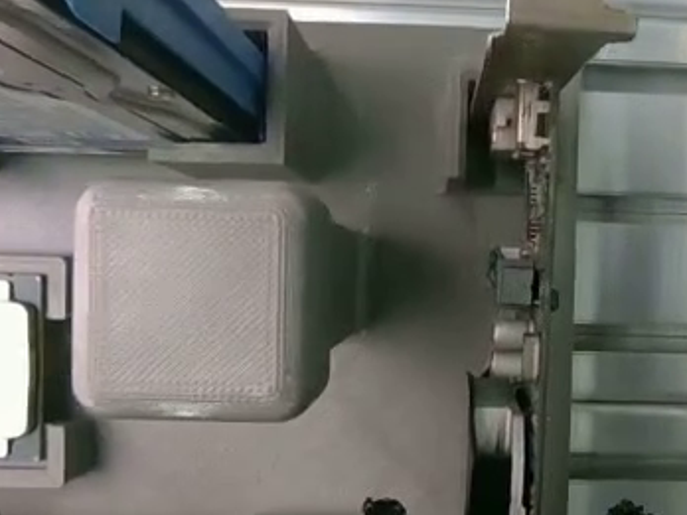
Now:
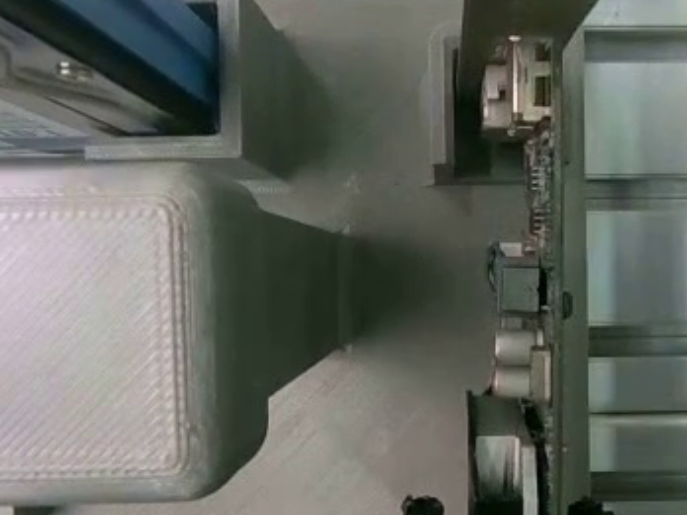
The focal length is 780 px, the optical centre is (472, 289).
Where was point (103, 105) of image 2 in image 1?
[173, 117]
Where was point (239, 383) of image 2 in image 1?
[314, 342]
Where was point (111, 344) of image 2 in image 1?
[234, 308]
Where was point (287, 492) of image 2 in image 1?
[302, 458]
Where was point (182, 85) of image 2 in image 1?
[238, 102]
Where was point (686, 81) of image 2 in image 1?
[669, 112]
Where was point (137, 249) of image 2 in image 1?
[255, 243]
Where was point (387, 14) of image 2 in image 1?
[409, 42]
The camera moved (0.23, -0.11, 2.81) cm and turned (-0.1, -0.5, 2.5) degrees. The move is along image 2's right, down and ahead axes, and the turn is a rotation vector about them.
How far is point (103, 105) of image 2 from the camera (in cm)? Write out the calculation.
Match in image 1: (173, 117)
Lens distortion: small
Without the rotation = (173, 117) rotated by (0.1, 0.5, -2.5) degrees = (173, 129)
Disparity in x = 173 - 103 = 70 px
Pixels from centre = 173 - 472 = -299 px
Depth = (focal length · move right - pixels from centre · move ahead) / disparity = (780 · 0.23 - (-299) · 2.81) / 70 = (179.4 - (-840.19)) / 70 = 1019.59 / 70 = 14.6 cm
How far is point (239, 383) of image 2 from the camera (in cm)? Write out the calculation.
Match in image 1: (314, 342)
Lens distortion: small
Without the rotation = (314, 342) rotated by (0.1, 0.5, -2.5) degrees = (324, 347)
Disparity in x = 324 - 239 = 85 px
Pixels from centre = 324 - 472 = -148 px
Depth = (focal length · move right - pixels from centre · move ahead) / disparity = (780 · 0.23 - (-148) · 2.81) / 85 = (179.4 - (-415.88)) / 85 = 595.28 / 85 = 7.0 cm
